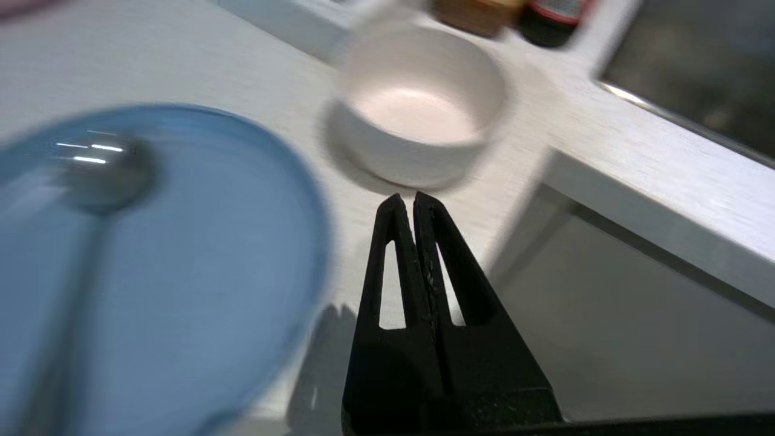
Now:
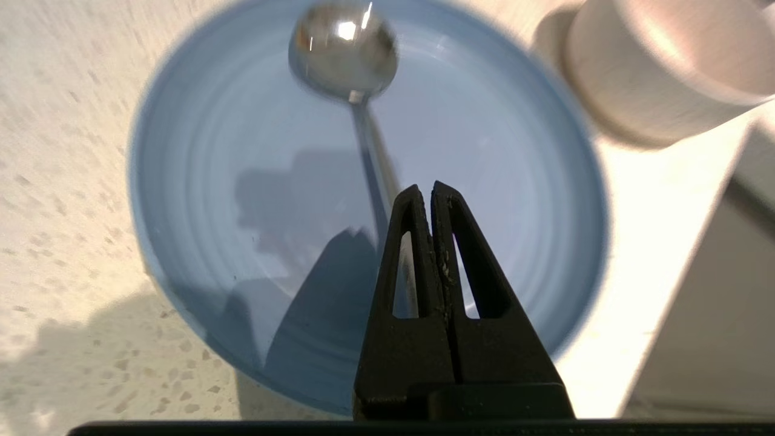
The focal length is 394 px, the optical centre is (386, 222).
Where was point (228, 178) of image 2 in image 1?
[44, 285]
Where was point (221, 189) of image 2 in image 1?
[37, 293]
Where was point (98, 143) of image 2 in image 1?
out of view
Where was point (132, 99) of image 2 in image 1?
out of view
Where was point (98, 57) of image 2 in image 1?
out of view
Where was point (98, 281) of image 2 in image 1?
out of view
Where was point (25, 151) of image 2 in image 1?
out of view
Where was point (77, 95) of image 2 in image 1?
out of view
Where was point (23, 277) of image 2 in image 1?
out of view
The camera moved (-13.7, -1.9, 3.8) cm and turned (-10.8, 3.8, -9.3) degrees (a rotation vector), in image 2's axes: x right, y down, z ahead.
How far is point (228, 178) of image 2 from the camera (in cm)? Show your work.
Match in image 1: (44, 285)
Lens distortion: small
Without the rotation = (44, 285) rotated by (10.8, -3.8, 9.3) degrees = (-5, 150)
Disparity in x = -5 - 228 = -233 px
Pixels from centre = -5 - 386 = -391 px
Depth = (focal length · move right - pixels from centre · move ahead) / disparity = (394 · (-13.7) - (-391) · 3.8) / (-233) = (-5397.8 - (-1485.8)) / (-233) = -3912 / (-233) = 16.8 cm
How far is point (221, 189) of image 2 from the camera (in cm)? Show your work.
Match in image 1: (37, 293)
Lens distortion: small
Without the rotation = (37, 293) rotated by (10.8, -3.8, 9.3) degrees = (-13, 158)
Disparity in x = -13 - 221 = -234 px
Pixels from centre = -13 - 386 = -399 px
Depth = (focal length · move right - pixels from centre · move ahead) / disparity = (394 · (-13.7) - (-399) · 3.8) / (-234) = (-5397.8 - (-1516.2)) / (-234) = -3881.6 / (-234) = 16.6 cm
